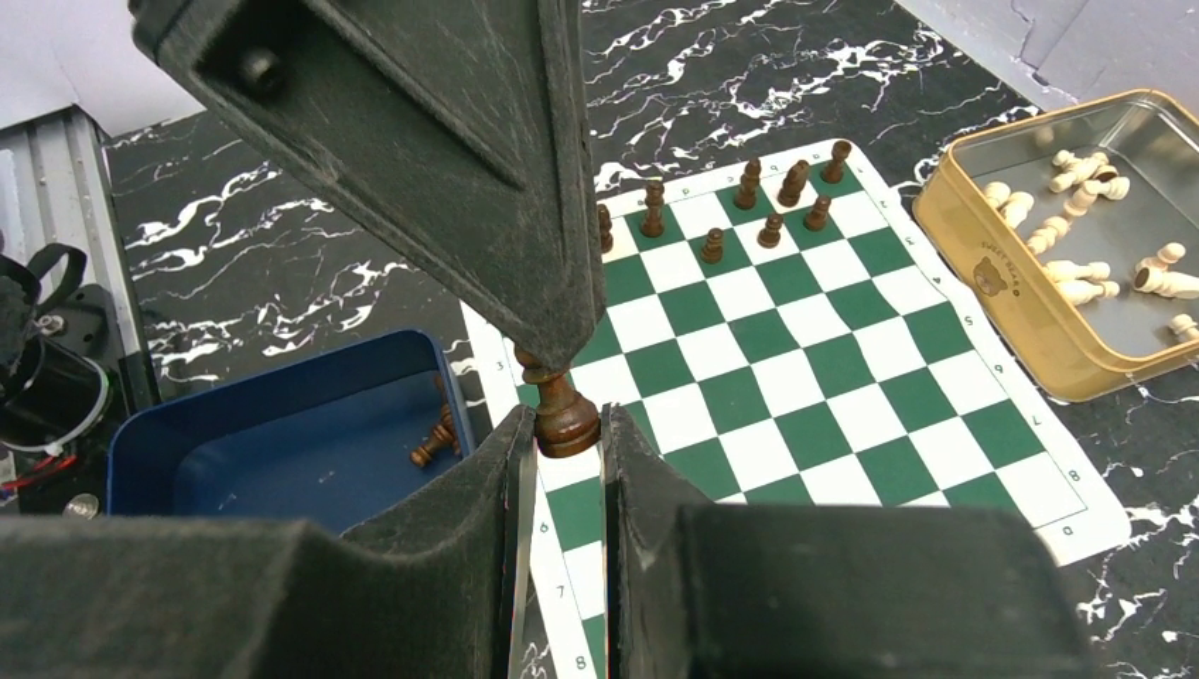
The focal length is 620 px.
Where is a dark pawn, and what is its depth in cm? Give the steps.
Position in the image: (751, 177)
Endpoints: (742, 208), (757, 160)
Size in the image = sqrt((757 - 742)^2 + (208 - 160)^2) = 50 px
Actual size ≈ 3.8 cm
Distance = focal length * actual size / size in the image = 620 * 3.8 / 50 = 47.1 cm
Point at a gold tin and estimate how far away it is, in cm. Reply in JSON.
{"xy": [1092, 347], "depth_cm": 34.6}
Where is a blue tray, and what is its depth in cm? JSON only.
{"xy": [280, 446], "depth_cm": 38.4}
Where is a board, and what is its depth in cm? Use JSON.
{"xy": [817, 381], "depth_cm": 39.3}
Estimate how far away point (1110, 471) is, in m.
0.362
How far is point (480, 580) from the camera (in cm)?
6.5
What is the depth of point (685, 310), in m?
0.422
